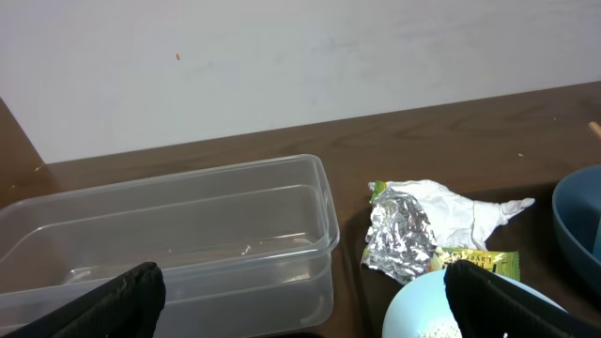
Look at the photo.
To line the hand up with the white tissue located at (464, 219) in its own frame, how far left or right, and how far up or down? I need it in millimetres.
right: 163 mm / down: 108 mm
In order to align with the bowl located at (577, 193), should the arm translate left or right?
right
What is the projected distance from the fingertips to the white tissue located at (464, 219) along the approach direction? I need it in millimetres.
183 mm
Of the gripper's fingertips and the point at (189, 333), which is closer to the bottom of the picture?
the point at (189, 333)
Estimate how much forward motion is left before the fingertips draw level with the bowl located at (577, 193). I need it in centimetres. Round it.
18 cm
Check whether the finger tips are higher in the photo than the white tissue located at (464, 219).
no
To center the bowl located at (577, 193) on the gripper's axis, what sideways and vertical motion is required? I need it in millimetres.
right: 266 mm / down: 78 mm
